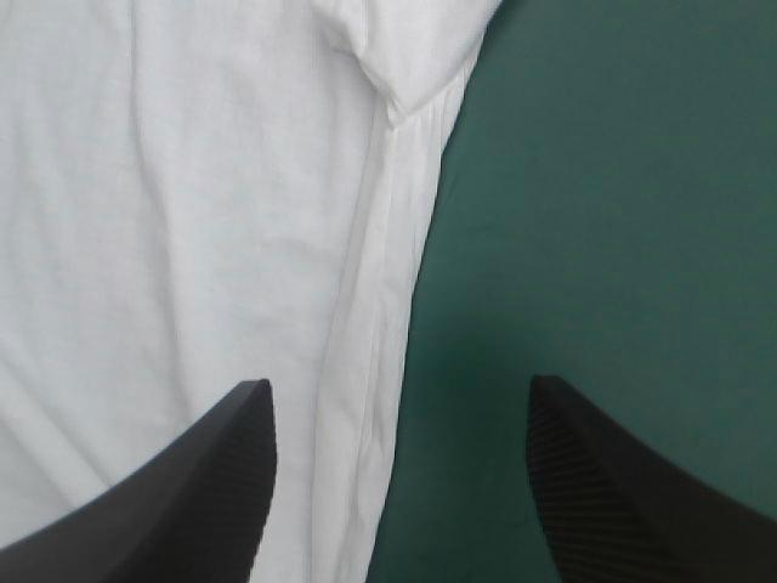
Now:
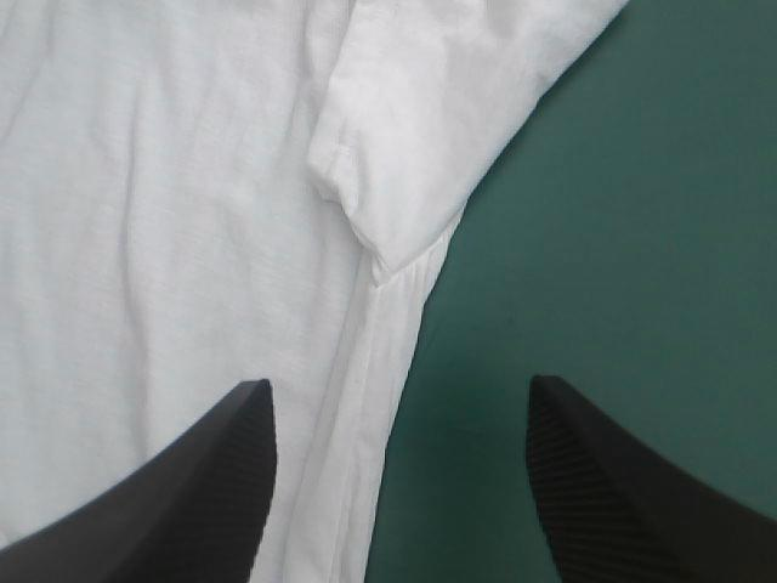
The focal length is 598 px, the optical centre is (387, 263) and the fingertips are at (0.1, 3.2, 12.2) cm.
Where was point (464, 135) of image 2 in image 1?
out of view
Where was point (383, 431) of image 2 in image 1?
[408, 278]
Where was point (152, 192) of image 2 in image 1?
[157, 61]
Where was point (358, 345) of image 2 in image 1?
[378, 190]
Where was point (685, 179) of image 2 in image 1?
out of view
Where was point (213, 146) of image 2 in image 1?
[214, 6]
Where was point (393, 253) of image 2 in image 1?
[409, 91]
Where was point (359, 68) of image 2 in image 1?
out of view
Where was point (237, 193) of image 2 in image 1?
[243, 54]
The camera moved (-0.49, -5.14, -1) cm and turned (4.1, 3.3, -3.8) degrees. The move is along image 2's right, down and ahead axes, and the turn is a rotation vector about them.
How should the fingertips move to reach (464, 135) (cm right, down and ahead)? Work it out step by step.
Same point in image 1: out of view, so can't triangulate
Depth by eye ≈ 30.0 cm
Right of the camera = (x - centre x) × depth / focal length = (464 - 387) × 30.0 / 598 = 3.9 cm
Down from the camera = (y - centre y) × depth / focal length = (135 - 263) × 30.0 / 598 = -6.4 cm
Offset = (right, down, depth) - fingertips = (3.9, -6.4, 30.0) - (0.1, 3.2, 12.2) = (3.8, -9.6, 17.8) cm
Between the fingers? no
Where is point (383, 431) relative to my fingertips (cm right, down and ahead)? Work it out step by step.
Same point in image 1: (408, 278)
Lens distortion: small
Corrected for the turn = (408, 278) rotated by (-4.1, -3.3, 3.8) degrees = (371, 321)
Parallax in y = 321 - 431 = -110 px
Pixels from centre = 321 - 263 = 58 px
Depth = (focal length × move down - pixels from centre × move ahead) / parallax = (598 × (-5.14) - 58 × (-1)) / (-110) = (-3073.72 - (-58)) / (-110) = -3015.72 / (-110) = 27.4 cm
Right of the camera = (x - centre x) × depth / focal length = (383 - 387) × 27.4 / 598 = -0.2 cm
Down from the camera = (y - centre y) × depth / focal length = (431 - 263) × 27.4 / 598 = 7.7 cm
Offset = (right, down, depth) - fingertips = (-0.2, 7.7, 27.4) - (0.1, 3.2, 12.2) = (-0.3, 4.5, 15.2) cm
Between the fingers? no
